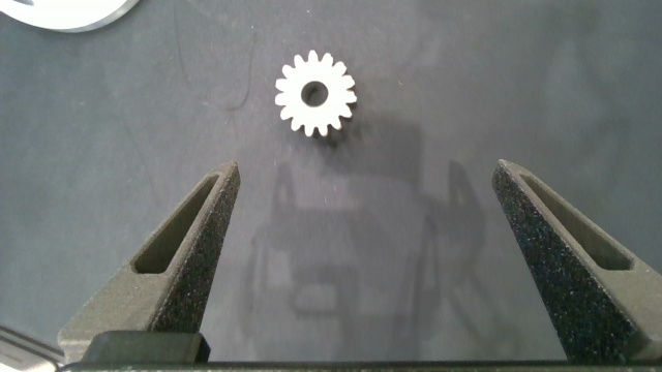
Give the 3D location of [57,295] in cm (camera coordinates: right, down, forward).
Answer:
(-20.0, 7.8, 23.9)

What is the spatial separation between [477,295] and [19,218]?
0.312 metres

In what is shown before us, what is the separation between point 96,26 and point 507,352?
32.5 centimetres

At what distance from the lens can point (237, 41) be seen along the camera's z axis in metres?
0.197

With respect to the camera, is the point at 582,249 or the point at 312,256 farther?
the point at 312,256

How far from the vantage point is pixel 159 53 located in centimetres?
20.3

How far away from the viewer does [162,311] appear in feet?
0.229

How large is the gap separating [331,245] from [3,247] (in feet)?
0.766

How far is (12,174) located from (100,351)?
0.245 metres

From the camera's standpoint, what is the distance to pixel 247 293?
223 mm

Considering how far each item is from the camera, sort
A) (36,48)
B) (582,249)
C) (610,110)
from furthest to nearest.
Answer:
1. (36,48)
2. (610,110)
3. (582,249)

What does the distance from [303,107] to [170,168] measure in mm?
102

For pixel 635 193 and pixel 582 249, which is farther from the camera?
pixel 635 193

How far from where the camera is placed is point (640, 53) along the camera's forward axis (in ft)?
0.582

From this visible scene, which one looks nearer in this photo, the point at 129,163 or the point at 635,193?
the point at 635,193

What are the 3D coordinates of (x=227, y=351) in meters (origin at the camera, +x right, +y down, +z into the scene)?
(-0.076, 0.115, 0.233)

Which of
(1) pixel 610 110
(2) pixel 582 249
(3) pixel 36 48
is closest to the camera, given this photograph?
(2) pixel 582 249

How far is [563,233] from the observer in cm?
8.7

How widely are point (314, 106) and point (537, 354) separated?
0.207 metres

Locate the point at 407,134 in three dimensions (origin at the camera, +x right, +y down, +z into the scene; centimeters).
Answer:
(4.2, -3.0, 19.6)

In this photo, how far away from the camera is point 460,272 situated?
207 millimetres

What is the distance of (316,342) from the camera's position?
22.4 cm

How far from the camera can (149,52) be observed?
0.204 m
